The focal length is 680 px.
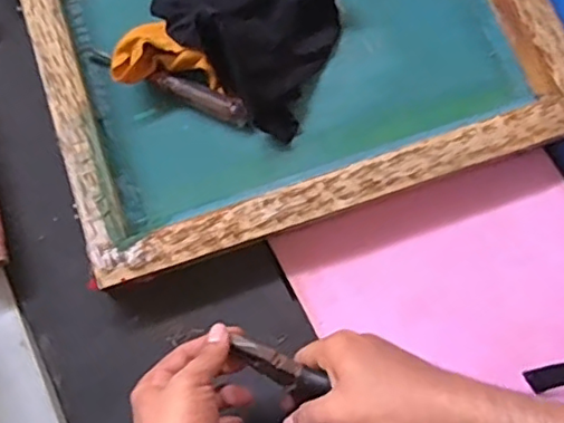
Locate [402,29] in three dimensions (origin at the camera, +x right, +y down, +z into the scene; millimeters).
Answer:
(119, -182, 692)

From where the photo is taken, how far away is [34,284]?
0.600 meters

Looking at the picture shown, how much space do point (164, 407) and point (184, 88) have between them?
0.301 meters

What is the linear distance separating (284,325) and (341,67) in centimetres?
25.7

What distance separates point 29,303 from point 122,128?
0.183 m

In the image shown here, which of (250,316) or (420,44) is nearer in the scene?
(250,316)

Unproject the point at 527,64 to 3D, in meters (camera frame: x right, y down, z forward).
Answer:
(0.230, -0.140, 0.664)

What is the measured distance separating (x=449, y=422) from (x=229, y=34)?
363mm

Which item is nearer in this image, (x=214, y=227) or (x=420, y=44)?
(x=214, y=227)

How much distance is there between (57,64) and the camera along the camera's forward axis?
616mm

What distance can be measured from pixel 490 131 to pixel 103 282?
14.37 inches

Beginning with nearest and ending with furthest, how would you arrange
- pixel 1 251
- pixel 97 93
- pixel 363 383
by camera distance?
1. pixel 363 383
2. pixel 1 251
3. pixel 97 93

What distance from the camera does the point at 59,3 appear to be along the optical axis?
2.073 feet

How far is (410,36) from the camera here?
69.1 cm

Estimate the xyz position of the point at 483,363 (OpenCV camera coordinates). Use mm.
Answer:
(169, 129, 605)

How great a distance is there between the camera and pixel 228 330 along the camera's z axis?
52.7 centimetres

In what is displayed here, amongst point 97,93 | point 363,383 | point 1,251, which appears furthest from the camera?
point 97,93

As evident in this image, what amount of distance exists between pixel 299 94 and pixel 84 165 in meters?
0.212

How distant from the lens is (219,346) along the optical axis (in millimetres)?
505

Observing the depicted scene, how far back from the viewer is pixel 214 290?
2.031 ft

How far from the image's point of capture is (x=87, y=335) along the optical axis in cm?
59.4

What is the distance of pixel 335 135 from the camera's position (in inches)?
25.87
